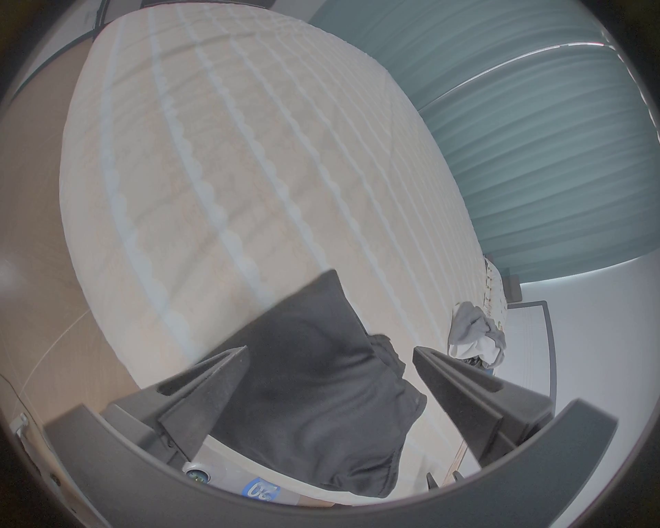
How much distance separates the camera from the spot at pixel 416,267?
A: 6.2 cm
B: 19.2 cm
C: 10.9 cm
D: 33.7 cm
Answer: D
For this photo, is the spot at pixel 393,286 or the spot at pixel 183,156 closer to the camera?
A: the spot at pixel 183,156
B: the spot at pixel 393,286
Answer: A
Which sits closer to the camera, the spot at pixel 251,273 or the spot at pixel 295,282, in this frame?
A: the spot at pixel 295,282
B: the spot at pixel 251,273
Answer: B
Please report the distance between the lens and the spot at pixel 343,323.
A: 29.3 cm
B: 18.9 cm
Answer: B
